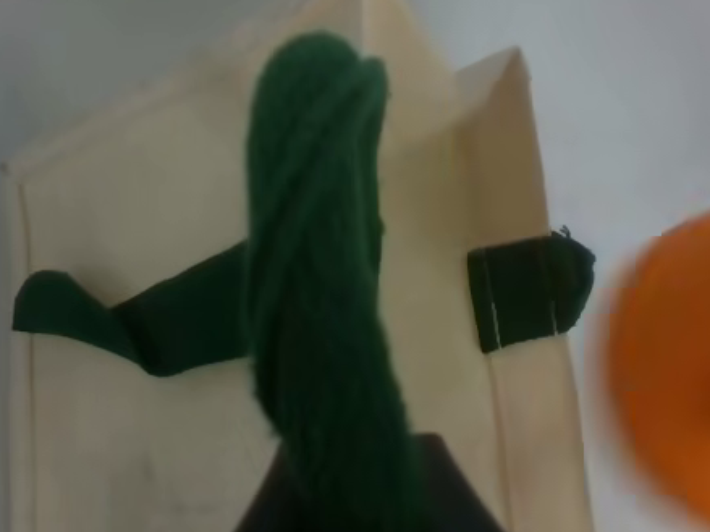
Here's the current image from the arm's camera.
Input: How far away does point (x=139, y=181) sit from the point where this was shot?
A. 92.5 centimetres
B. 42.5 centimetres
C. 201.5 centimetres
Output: B. 42.5 centimetres
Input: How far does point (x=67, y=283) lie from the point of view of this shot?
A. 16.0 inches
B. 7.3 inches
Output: A. 16.0 inches
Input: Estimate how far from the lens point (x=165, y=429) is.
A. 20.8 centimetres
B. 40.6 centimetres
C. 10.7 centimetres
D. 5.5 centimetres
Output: B. 40.6 centimetres
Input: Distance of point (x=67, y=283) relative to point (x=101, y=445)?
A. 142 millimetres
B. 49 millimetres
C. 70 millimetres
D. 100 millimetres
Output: C. 70 millimetres
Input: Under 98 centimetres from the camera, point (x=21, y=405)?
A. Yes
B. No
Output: A. Yes
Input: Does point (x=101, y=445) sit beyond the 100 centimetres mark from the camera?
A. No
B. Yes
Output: A. No
